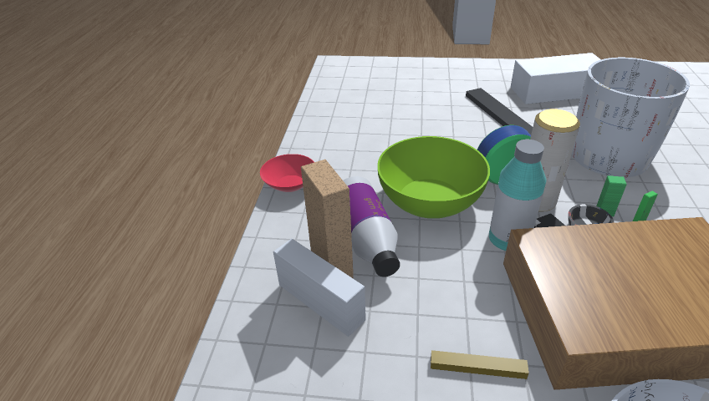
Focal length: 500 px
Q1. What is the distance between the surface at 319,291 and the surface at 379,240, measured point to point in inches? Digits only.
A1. 3.9

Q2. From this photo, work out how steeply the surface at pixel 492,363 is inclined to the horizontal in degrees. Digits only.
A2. 0

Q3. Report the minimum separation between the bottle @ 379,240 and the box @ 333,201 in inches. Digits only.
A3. 0.5

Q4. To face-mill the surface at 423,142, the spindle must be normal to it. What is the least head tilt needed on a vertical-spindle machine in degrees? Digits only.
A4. 83

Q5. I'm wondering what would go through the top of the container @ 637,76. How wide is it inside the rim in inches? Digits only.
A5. 4.8

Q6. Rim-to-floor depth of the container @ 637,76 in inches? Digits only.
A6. 5.1

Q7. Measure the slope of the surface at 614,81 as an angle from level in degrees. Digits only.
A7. 89

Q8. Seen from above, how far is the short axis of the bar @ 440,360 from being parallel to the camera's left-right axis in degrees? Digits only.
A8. 80

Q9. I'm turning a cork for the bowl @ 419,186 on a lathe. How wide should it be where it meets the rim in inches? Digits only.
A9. 5.7

